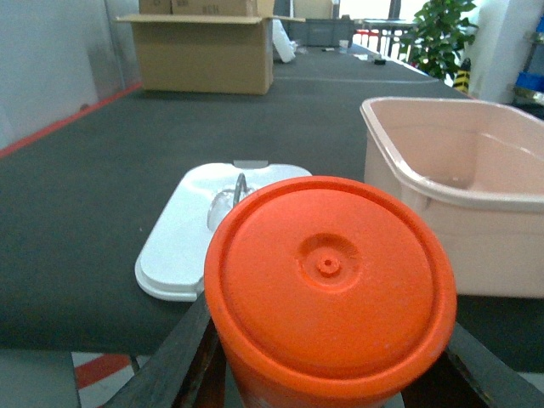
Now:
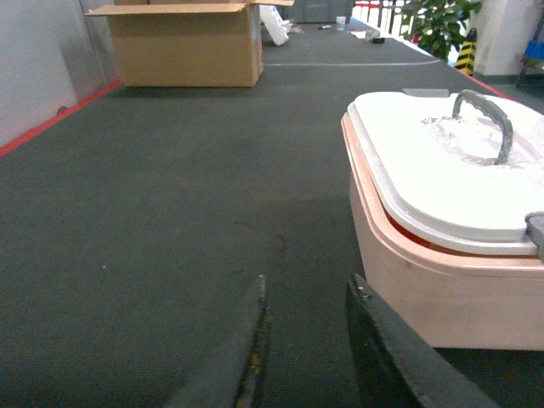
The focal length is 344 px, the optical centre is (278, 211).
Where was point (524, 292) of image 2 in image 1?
[528, 230]
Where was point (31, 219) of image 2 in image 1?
[67, 191]
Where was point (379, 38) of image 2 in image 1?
[381, 60]
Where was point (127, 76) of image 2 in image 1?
[146, 80]
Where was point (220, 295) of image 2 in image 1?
hidden
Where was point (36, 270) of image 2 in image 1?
[77, 230]
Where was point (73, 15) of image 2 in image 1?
[100, 22]
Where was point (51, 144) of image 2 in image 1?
[78, 134]
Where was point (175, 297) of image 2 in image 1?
hidden
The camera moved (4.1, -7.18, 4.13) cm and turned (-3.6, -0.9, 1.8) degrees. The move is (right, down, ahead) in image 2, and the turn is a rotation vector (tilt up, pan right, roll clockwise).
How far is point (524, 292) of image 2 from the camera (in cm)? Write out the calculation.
Match in image 1: (528, 230)
Lens distortion: small
Without the rotation = (528, 230) rotated by (3.6, 0.9, -1.8) degrees = (536, 200)
Shift in y = 200 − 292 = -92 px
Pixels from centre = 200 − 211 = -11 px
Depth = (focal length × move down − pixels from centre × move ahead) ÷ shift = (344 × (-7.18) − (-11) × 4.13) ÷ (-92) = (-2469.92 − (-45.43)) ÷ (-92) = -2424.49 ÷ (-92) = 26.4 cm
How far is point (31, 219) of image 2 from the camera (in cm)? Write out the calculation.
Match in image 1: (67, 191)
Lens distortion: small
Without the rotation = (67, 191) rotated by (3.6, 0.9, -1.8) degrees = (72, 176)
Shift in y = 176 − 219 = -43 px
Pixels from centre = 176 − 211 = -35 px
Depth = (focal length × move down − pixels from centre × move ahead) ÷ shift = (344 × (-7.18) − (-35) × 4.13) ÷ (-43) = (-2469.92 − (-144.55)) ÷ (-43) = -2325.37 ÷ (-43) = 54.1 cm
